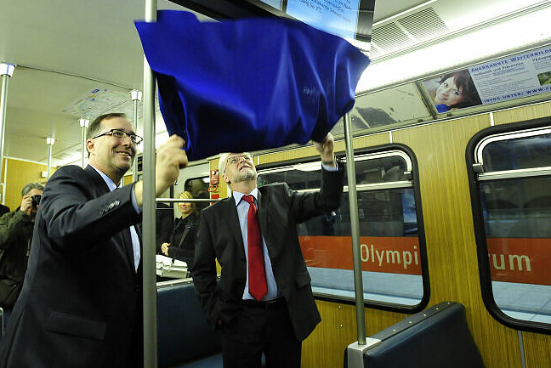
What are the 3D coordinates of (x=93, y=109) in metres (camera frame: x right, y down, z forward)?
(-2.09, -0.85, 4.14)

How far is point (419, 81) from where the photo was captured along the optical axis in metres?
3.12

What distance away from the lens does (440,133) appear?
132 inches

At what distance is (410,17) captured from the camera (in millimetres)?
2640

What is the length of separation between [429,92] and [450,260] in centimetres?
135

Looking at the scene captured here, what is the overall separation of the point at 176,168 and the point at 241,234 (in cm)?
167

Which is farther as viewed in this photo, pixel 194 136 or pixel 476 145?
pixel 476 145

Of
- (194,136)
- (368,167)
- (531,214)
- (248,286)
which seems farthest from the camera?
(368,167)

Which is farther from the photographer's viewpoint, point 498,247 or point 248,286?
point 498,247

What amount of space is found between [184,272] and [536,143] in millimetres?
3153

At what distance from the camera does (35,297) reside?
1.39m

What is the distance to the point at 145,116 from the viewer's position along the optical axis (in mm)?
998

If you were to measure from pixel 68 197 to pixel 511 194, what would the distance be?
3063mm

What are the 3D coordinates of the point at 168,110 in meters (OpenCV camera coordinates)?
(-0.32, -0.22, 1.10)

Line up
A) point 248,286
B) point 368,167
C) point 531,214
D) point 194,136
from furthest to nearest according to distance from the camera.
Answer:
point 368,167, point 531,214, point 248,286, point 194,136

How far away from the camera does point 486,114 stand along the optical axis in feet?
10.3

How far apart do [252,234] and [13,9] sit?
2.14 meters

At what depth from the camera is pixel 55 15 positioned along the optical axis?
89.6 inches

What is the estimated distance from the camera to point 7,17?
2.25 metres

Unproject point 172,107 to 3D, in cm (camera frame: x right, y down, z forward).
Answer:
(-31, -23, 110)

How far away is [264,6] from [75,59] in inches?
86.0

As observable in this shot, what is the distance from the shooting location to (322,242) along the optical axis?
4.13 meters

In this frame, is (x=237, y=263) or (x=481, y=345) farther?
(x=481, y=345)
